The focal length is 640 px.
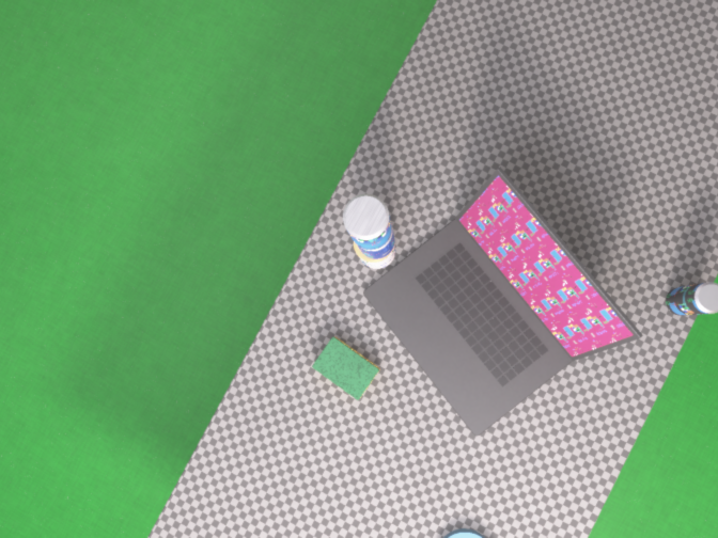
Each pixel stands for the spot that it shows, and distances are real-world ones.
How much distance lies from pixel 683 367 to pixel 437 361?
1181mm

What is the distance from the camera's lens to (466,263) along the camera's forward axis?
1226mm

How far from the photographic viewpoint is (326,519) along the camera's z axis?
1.21 meters

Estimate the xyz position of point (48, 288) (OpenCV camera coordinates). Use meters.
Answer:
(-1.057, 0.068, 2.197)

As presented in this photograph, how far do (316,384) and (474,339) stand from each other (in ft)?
1.04

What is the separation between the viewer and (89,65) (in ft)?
7.45

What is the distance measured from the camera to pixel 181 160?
2.21m

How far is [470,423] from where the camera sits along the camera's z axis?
1.20 meters

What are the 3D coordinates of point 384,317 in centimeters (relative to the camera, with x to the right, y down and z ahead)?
(4.9, 9.4, 122.9)

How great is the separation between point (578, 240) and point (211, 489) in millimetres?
856

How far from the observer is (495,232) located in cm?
115.0

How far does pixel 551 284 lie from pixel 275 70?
4.781ft

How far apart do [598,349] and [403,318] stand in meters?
0.36

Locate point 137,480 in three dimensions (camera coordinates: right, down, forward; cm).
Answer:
(-72.5, 69.5, 210.4)

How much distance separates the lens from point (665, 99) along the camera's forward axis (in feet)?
4.07

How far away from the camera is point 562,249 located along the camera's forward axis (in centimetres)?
102.0

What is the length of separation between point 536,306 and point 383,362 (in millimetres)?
309

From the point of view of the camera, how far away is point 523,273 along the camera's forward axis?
115.5 cm
